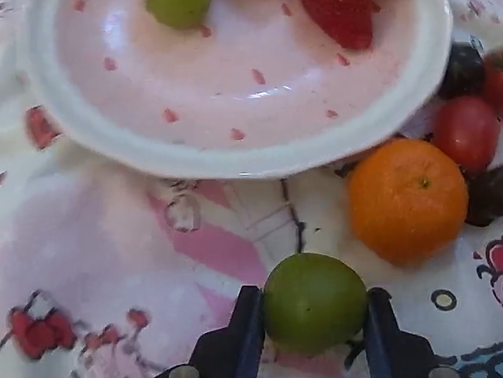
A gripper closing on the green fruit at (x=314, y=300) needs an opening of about 2.8 centimetres.
